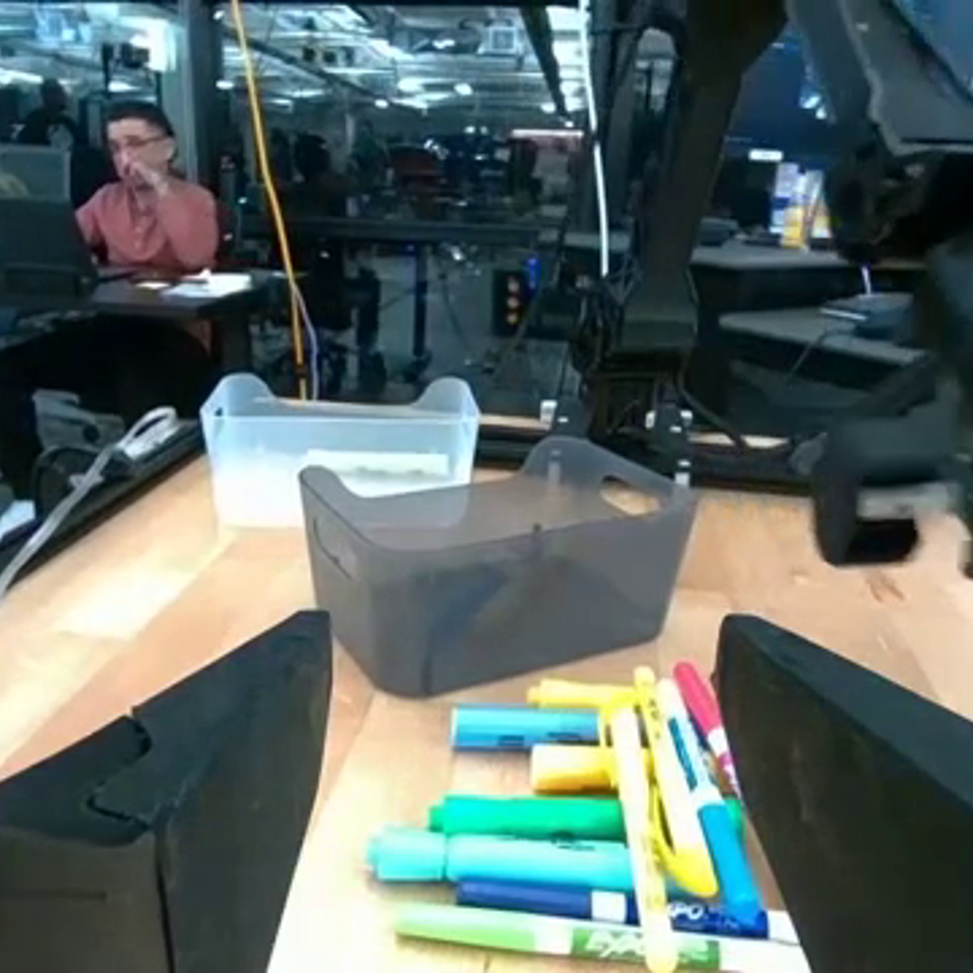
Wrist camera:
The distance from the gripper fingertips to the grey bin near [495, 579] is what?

Approximately 31.0 centimeters

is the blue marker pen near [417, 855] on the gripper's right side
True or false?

False

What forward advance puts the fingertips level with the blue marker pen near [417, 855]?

Approximately 15.4 centimeters

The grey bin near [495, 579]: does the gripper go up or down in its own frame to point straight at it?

Down

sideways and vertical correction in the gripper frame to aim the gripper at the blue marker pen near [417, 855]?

Left by 2.1 centimeters, down by 17.3 centimeters

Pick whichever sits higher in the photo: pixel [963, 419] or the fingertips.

Pixel [963, 419]

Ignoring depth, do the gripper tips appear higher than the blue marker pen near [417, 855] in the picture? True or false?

True

